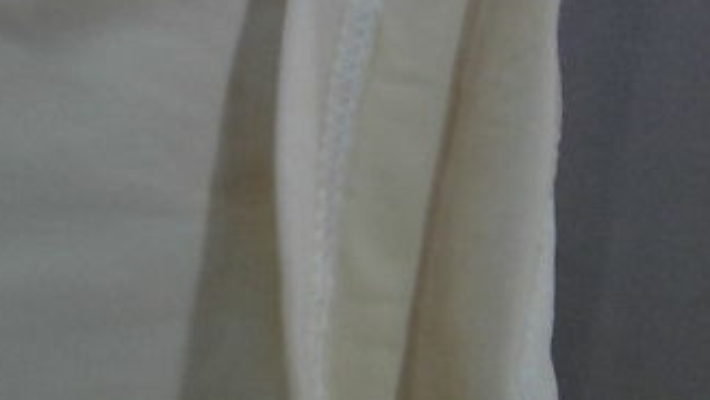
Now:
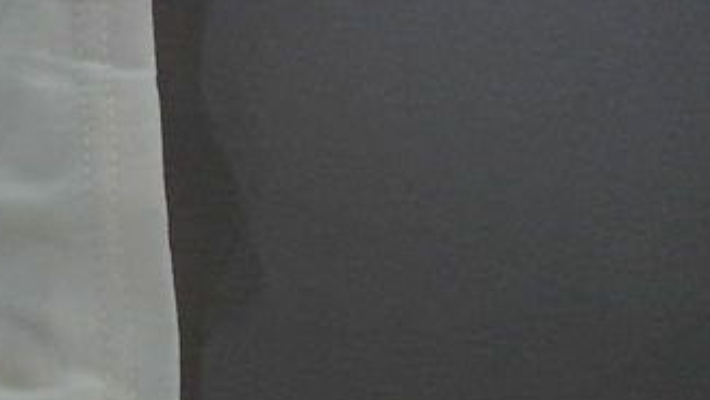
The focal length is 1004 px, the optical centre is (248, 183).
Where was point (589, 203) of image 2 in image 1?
out of view
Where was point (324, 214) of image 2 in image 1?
out of view
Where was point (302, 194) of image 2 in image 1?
out of view
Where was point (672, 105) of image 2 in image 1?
out of view
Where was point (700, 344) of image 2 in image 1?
out of view
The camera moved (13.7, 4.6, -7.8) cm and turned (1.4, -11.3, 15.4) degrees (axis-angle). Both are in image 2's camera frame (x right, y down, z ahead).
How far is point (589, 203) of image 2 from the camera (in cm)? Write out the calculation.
Same point in image 1: out of view, so can't triangulate
Estimated depth ~ 23.3 cm
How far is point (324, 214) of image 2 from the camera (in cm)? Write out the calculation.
Same point in image 1: out of view, so can't triangulate
Estimated depth ~ 24.0 cm
